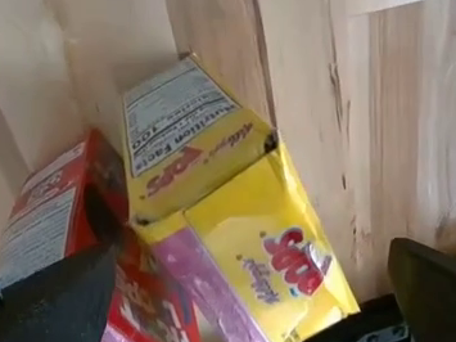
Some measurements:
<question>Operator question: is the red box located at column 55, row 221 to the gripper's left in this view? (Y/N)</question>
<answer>Y.</answer>
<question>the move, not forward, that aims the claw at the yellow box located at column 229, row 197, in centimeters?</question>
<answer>0.8 cm left; 1.8 cm up.</answer>
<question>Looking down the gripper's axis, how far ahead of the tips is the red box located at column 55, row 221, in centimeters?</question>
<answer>2.9 cm.</answer>
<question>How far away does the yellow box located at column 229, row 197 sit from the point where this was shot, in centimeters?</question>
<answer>9.7 cm.</answer>
